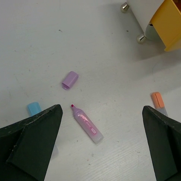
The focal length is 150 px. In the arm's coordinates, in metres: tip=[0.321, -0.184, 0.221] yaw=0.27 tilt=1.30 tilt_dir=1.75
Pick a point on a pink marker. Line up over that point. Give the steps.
Pink marker: pixel (88, 124)
Where the gripper would land: (77, 133)
Error right in the image ≈ 0.020 m
Error up in the image ≈ 0.019 m
Image right, in the arm's axes = (cos(yaw), sin(yaw)) = (cos(0.27), sin(0.27)) = (0.964, 0.267)
Image up, in the arm's axes = (-sin(yaw), cos(yaw)) = (-0.267, 0.964)
Move = error right · image right + error up · image up = 0.020 · (0.964, 0.267) + 0.019 · (-0.267, 0.964) = (0.014, 0.024) m
Target = tip + move = (0.321, -0.184) + (0.014, 0.024) = (0.335, -0.160) m
Length of the move = √(0.014² + 0.024²) = 0.028 m
Lined up already (within 0.02 m)? 0.028 ≥ 0.02, so no
